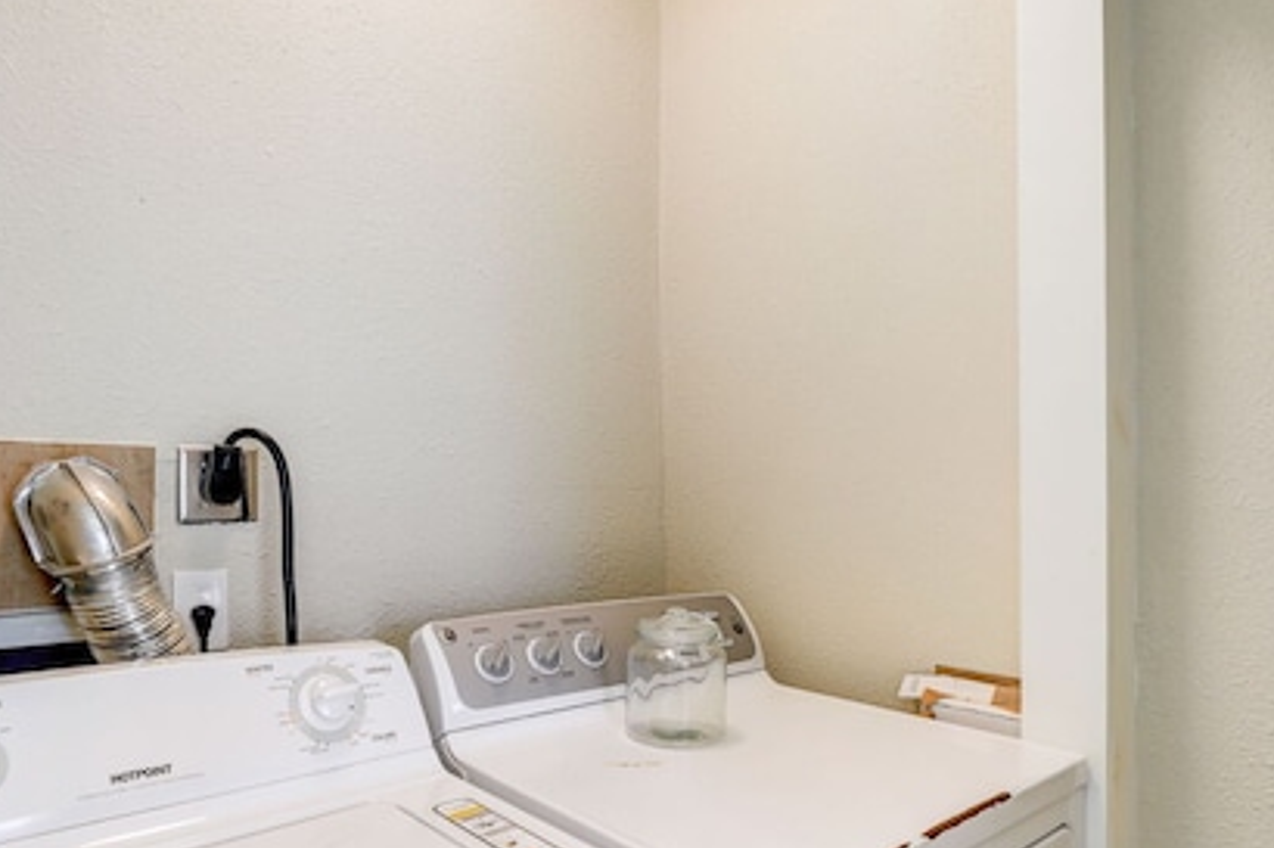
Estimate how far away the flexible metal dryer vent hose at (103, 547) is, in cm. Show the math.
Endpoints: (49, 461), (148, 660)
True size ≈ 25.7 cm
Size in the image = √((148 − 49)² + (660 − 461)²) = 222 px
Focal length ≈ 770 px
Depth = focal length × true size ÷ size in the image = 770 × 25.7 ÷ 222 = 89.1 cm
